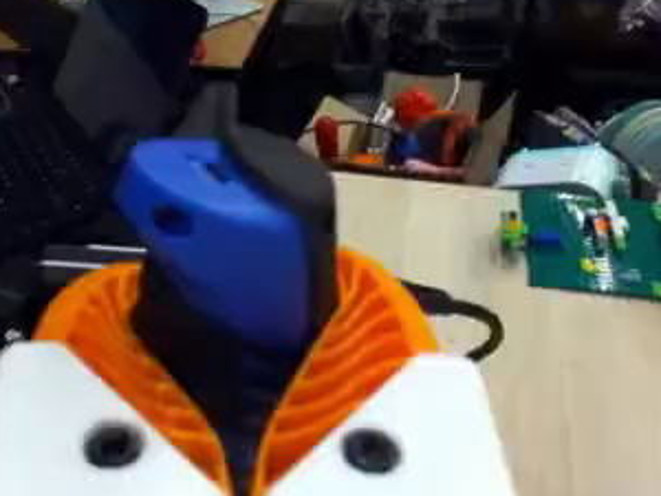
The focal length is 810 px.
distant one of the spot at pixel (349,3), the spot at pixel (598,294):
spot at pixel (349,3)
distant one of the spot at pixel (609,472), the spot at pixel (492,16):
spot at pixel (492,16)
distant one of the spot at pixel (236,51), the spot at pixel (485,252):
spot at pixel (236,51)
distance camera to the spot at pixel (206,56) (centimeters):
144
